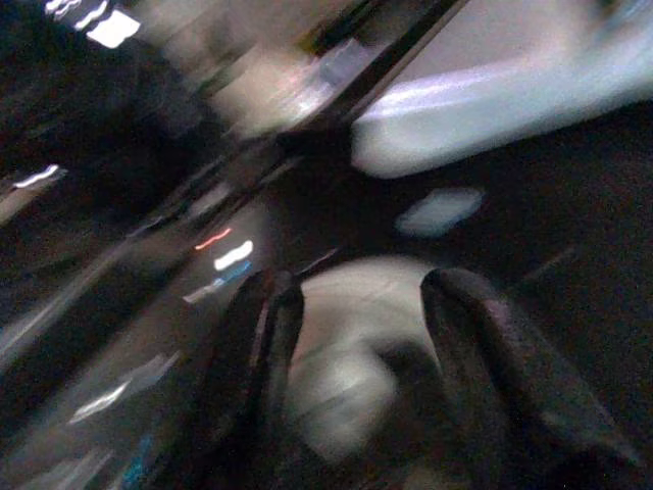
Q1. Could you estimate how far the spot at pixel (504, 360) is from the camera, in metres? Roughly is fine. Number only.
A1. 0.07

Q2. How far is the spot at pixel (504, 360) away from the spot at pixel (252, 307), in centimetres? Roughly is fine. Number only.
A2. 4

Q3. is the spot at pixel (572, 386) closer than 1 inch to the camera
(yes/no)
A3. no

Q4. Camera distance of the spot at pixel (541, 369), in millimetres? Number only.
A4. 63

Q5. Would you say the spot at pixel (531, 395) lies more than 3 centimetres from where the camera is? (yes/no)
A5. yes

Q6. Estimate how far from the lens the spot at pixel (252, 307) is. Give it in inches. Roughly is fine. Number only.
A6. 3

